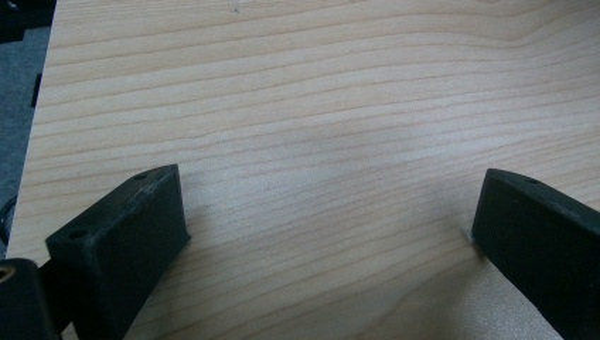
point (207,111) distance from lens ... 0.118 m
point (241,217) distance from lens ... 0.100 m
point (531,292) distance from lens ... 0.070 m
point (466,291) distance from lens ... 0.091 m
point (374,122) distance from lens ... 0.116 m
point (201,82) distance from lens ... 0.124 m
